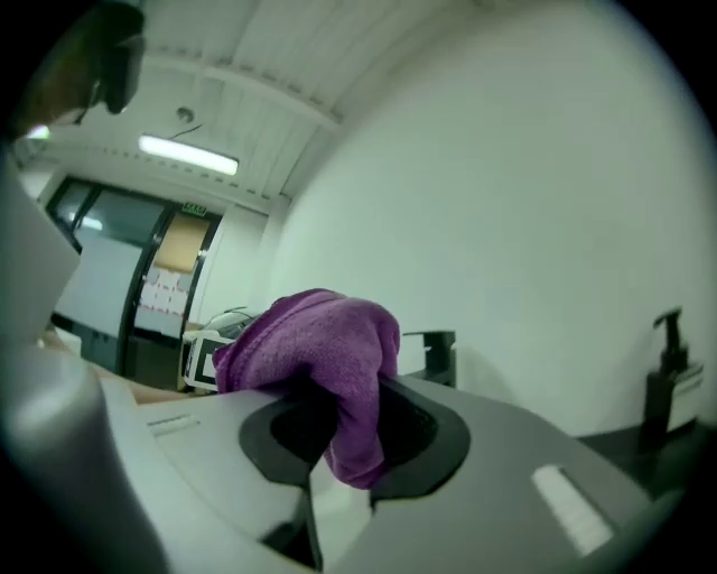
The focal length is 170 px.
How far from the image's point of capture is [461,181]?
33.0cm

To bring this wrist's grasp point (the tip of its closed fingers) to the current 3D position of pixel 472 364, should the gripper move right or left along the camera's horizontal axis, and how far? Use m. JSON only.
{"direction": "right", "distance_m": 0.196}

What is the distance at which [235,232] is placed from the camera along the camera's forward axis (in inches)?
71.37

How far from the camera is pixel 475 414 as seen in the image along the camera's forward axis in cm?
4.8

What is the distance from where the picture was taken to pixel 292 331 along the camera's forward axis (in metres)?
0.085

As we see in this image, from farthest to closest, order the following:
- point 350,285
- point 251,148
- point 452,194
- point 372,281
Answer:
1. point 251,148
2. point 350,285
3. point 372,281
4. point 452,194

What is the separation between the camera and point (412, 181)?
0.456 meters

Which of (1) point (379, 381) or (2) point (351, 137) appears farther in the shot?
(2) point (351, 137)

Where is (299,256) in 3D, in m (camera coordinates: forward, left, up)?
(1.089, 0.405, 0.199)

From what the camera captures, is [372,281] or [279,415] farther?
[372,281]

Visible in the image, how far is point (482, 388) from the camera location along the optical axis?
21.5 cm

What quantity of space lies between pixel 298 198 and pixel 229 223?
1040 mm

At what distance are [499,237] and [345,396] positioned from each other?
0.345m

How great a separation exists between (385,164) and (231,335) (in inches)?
46.68

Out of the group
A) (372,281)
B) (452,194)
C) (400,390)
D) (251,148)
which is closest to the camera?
(400,390)

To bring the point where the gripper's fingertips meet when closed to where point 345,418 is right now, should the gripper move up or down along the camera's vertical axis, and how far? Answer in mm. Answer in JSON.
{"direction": "down", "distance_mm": 20}

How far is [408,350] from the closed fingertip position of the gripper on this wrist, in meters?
0.278

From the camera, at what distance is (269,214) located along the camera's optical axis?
6.769 feet

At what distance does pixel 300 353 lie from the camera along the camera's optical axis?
0.253ft

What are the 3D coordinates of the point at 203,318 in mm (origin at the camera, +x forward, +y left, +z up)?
(1338, 1591, -337)

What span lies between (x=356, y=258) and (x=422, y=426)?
0.548m

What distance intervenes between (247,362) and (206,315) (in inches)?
78.42

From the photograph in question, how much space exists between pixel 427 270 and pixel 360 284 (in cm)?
22.9

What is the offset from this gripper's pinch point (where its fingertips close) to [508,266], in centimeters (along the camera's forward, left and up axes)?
(12.6, -25.8, 8.6)

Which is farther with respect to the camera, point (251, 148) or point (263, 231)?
point (263, 231)

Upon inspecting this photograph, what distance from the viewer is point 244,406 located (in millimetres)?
52

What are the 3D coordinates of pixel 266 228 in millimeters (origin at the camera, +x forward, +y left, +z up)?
(1899, 1176, 722)
